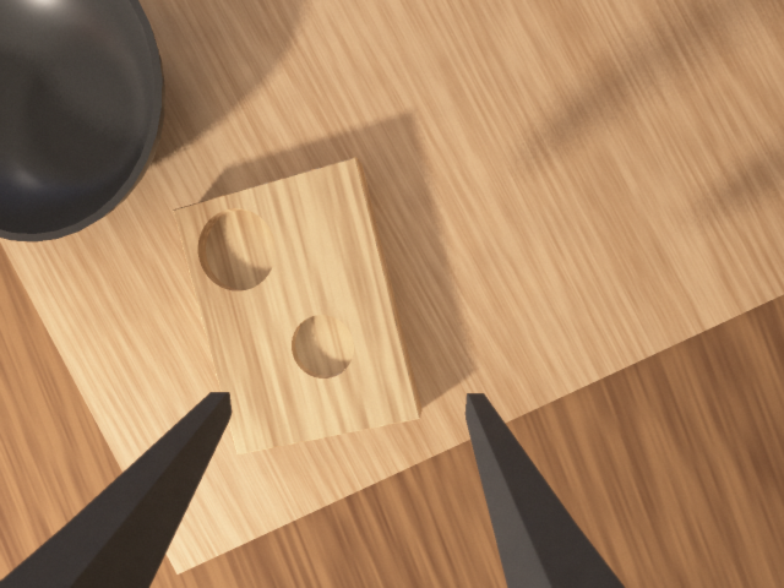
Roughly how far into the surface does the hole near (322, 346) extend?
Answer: ~0.5 cm
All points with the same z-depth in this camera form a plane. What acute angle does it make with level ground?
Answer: ~8°
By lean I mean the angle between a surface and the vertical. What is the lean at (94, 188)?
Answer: ~62°
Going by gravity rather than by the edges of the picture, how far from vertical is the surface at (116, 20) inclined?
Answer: ~45°
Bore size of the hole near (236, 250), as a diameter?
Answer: ~3.2 cm
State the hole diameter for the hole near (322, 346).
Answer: ~2.5 cm
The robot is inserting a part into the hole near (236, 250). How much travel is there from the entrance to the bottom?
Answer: ~0.6 cm
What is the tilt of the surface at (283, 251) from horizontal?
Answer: ~0°
